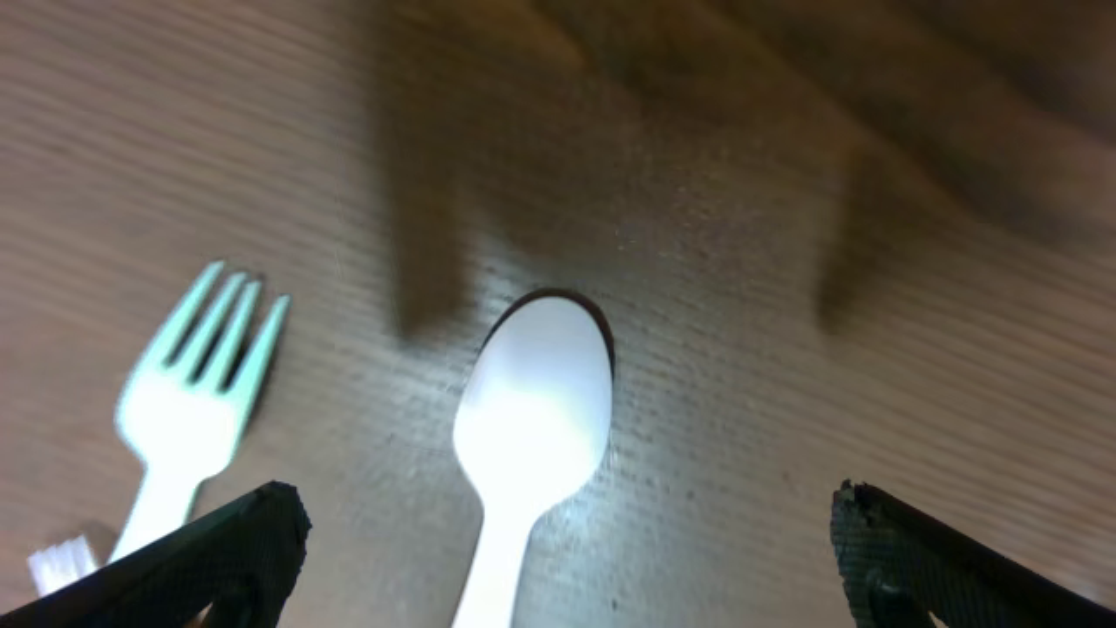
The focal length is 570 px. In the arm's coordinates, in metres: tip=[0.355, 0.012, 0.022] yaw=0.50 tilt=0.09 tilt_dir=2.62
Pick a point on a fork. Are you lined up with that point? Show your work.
Fork: pixel (192, 389)
Going straight down, the gripper lands at: (564, 431)
Gap right in the picture ~ -0.079 m
Gap up in the picture ~ 0.006 m
Picture right, in the arm's axes = (cos(yaw), sin(yaw)) = (cos(0.50), sin(0.50)) = (0.878, 0.479)
Picture up, in the arm's axes = (-sin(yaw), cos(yaw)) = (-0.479, 0.878)
Move = gap right * picture right + gap up * picture up = -0.079 * (0.878, 0.479) + 0.006 * (-0.479, 0.878) = (-0.072, -0.033) m
Goal = tip + move = (0.355, 0.012) + (-0.072, -0.033) = (0.283, -0.021) m
Length of the move = sqrt((-0.072)**2 + (-0.033)**2) = 0.079 m
Lined up (within 0.02 m)? 0.079 >= 0.02, so no
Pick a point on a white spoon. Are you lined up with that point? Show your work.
White spoon: pixel (536, 400)
Going straight down, the gripper lands at: (564, 431)
Gap right in the picture ~ -0.006 m
Gap up in the picture ~ 0.006 m
Picture right, in the arm's axes = (cos(yaw), sin(yaw)) = (cos(0.50), sin(0.50)) = (0.878, 0.479)
Picture up, in the arm's axes = (-sin(yaw), cos(yaw)) = (-0.479, 0.878)
Move = gap right * picture right + gap up * picture up = -0.006 * (0.878, 0.479) + 0.006 * (-0.479, 0.878) = (-0.008, 0.002) m
Goal = tip + move = (0.355, 0.012) + (-0.008, 0.002) = (0.347, 0.014) m
Length of the move = sqrt((-0.008)**2 + 0.002**2) = 0.008 m
Lined up (within 0.02 m)? 0.008 < 0.02, so yes
